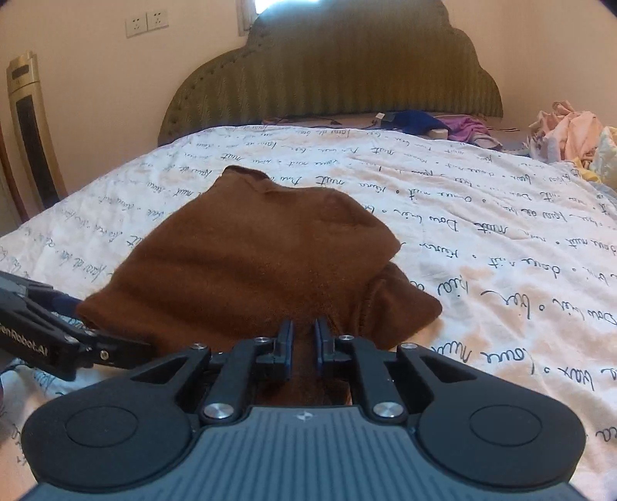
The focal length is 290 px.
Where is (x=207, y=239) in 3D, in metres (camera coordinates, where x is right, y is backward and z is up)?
(-0.067, -0.191, 0.013)

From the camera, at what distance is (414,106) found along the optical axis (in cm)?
128.5

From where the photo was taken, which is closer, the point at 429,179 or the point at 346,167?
the point at 429,179

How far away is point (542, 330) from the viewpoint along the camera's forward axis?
16.4 cm

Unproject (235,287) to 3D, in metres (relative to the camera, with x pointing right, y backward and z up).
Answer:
(-0.040, -0.163, -0.016)

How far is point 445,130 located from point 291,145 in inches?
25.52

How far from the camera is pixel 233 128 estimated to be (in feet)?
2.226

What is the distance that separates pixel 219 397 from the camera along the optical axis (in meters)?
0.061

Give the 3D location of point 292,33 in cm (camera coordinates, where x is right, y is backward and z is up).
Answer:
(-5.0, -89.8, 90.3)

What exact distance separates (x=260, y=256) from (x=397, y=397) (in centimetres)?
13.1

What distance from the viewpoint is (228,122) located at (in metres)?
1.013

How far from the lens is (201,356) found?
81 millimetres

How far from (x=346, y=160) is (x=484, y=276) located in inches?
12.56

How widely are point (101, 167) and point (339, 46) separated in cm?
110.3

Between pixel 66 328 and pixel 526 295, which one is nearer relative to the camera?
pixel 66 328

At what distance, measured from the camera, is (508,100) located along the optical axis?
1478 millimetres

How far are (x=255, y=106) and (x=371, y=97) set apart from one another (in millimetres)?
557

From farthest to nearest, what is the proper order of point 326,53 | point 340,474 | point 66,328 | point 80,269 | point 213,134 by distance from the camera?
1. point 326,53
2. point 213,134
3. point 80,269
4. point 66,328
5. point 340,474

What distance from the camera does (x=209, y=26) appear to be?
31.52 inches

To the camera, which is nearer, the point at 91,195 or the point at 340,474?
the point at 340,474

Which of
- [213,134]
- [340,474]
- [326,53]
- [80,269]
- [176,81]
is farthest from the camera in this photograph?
[326,53]

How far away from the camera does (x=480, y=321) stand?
181 mm

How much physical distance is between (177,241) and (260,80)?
1.045 meters
